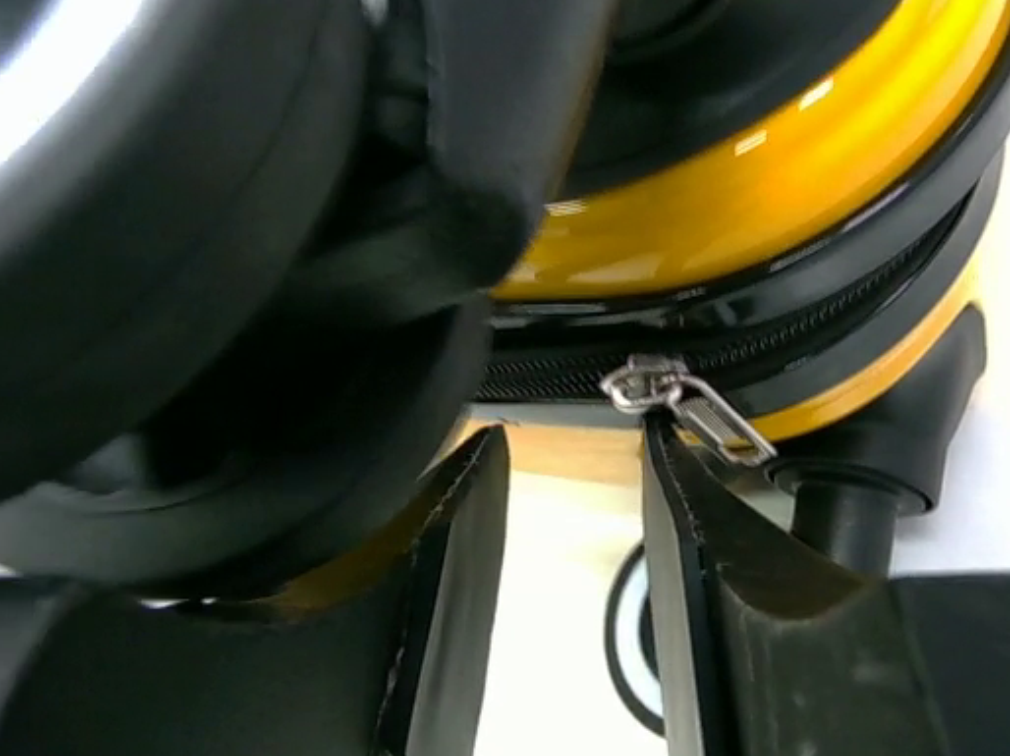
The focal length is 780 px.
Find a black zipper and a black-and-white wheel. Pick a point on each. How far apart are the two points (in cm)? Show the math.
Black zipper: at (747, 354), depth: about 12.4 cm
Black-and-white wheel: at (629, 623), depth: about 24.0 cm
Gap in the image plane: about 8.7 cm
Depth gap = 24.0 - 12.4 = 11.6 cm
Straight-line distance = sqrt(gap in the image plane^2 + depth gap^2) = sqrt(8.7^2 + 11.6^2) = 14.5 cm
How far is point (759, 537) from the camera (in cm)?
9.0
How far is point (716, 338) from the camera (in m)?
0.122
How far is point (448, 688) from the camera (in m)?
0.089
